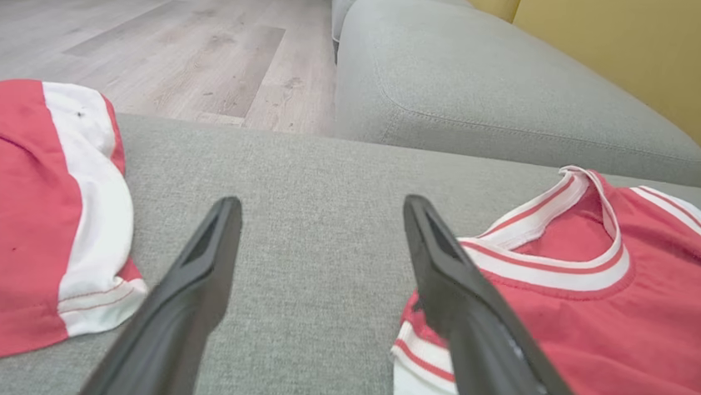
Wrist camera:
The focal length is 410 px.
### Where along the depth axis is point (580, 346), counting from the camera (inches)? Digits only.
8

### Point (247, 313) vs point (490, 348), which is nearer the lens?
point (490, 348)

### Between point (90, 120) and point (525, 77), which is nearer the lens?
point (90, 120)

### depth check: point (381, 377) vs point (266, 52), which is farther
point (266, 52)

